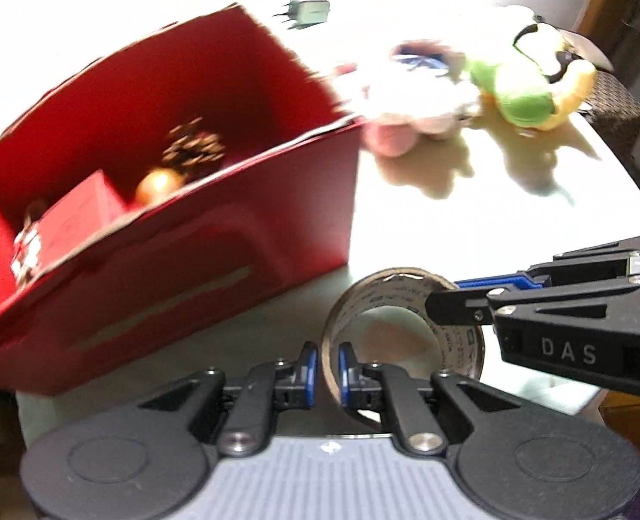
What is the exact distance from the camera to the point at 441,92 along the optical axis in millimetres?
206

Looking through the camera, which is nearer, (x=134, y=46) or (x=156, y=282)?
(x=156, y=282)

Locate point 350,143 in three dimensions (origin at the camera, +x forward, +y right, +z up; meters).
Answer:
(0.121, 0.012, 0.046)

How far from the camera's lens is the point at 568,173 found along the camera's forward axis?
10.30 inches

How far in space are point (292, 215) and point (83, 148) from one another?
234mm

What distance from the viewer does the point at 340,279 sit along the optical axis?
0.222 metres

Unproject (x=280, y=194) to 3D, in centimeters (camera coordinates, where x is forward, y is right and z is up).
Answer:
(13.0, -1.6, 2.7)

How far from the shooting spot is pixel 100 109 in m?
0.203

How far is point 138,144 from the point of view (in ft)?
0.838

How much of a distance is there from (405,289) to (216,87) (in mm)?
236

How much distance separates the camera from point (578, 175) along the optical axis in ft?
0.856

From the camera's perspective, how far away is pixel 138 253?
0.116 metres

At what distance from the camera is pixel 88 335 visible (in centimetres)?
14.5

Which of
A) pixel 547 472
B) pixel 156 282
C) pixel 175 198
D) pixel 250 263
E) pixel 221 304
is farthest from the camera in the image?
pixel 221 304

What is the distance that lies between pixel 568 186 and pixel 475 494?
341 mm

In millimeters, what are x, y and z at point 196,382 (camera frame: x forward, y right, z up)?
(88, -39, -38)

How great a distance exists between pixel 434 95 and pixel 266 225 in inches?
6.50

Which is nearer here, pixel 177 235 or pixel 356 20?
pixel 177 235

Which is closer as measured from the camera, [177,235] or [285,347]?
[177,235]

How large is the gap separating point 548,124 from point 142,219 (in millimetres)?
375

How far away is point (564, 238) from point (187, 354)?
12.96 inches

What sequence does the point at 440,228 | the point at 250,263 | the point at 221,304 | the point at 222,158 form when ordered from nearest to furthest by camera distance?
1. the point at 250,263
2. the point at 221,304
3. the point at 440,228
4. the point at 222,158

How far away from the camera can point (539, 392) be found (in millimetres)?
177
